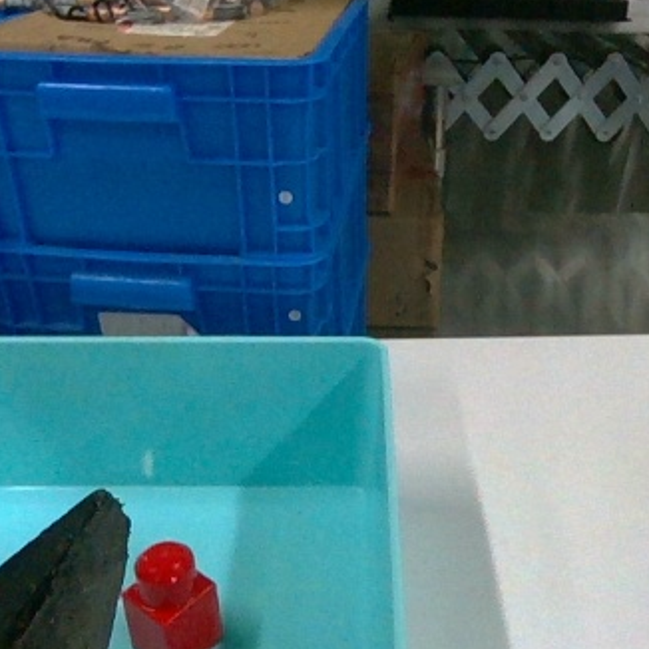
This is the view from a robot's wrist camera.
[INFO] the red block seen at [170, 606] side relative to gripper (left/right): left
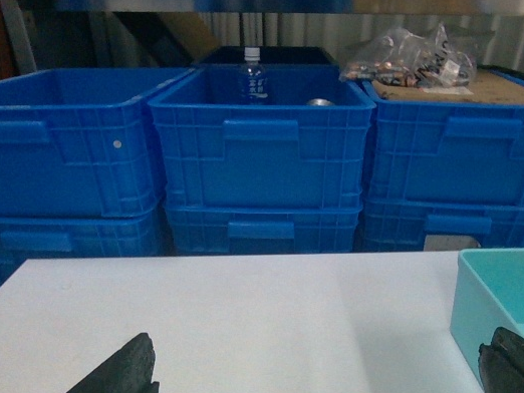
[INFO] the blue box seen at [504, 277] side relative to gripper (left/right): right
